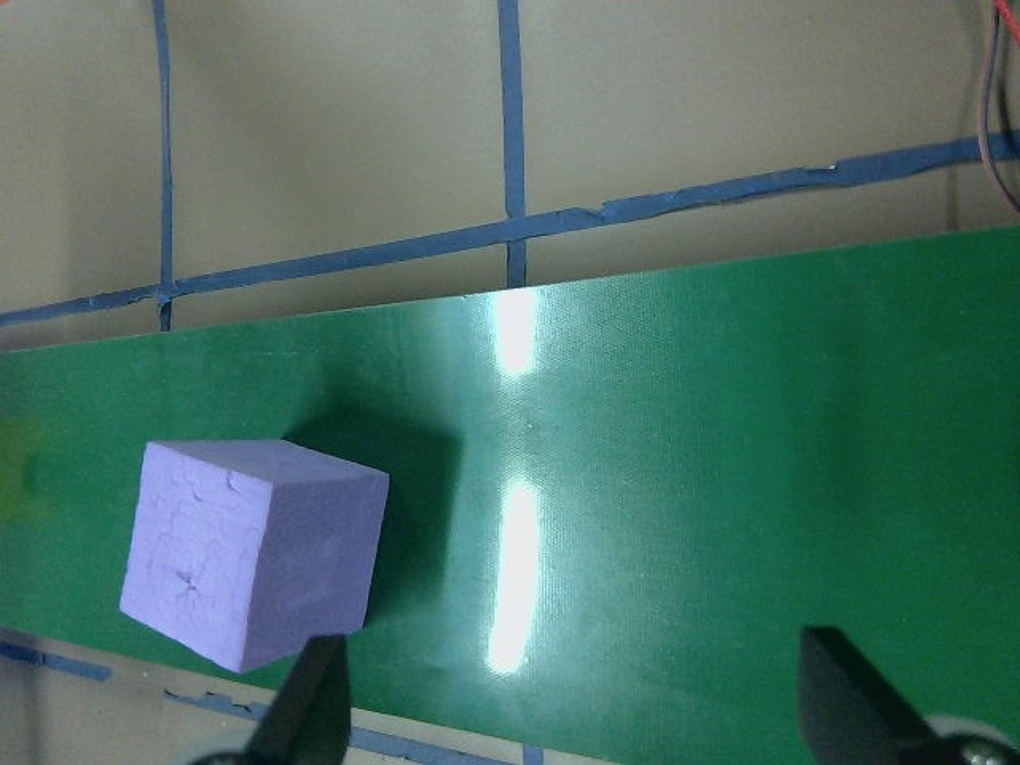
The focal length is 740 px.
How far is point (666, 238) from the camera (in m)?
0.292
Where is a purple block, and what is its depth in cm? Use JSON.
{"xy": [257, 537], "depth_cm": 22.1}
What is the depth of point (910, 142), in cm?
25.0
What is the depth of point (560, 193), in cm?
31.6
